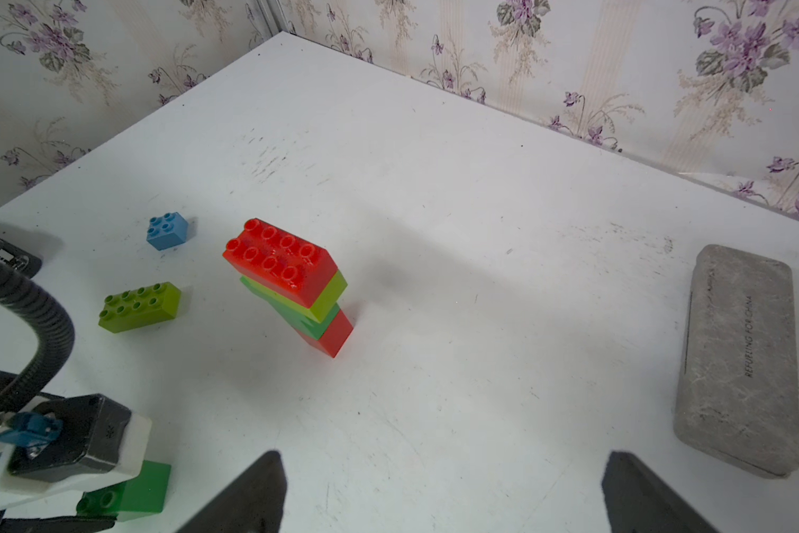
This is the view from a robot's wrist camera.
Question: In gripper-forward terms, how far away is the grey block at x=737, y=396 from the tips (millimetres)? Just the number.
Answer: 125

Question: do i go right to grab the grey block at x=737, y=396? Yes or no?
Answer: yes

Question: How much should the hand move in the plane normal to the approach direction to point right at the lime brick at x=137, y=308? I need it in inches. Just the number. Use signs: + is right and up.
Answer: [-12.1, -4.1]

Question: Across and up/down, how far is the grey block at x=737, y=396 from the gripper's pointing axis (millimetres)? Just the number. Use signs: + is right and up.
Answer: [207, -98]

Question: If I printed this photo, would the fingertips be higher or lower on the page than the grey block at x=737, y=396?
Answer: lower

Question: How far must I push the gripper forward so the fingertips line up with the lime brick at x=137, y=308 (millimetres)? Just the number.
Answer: 240

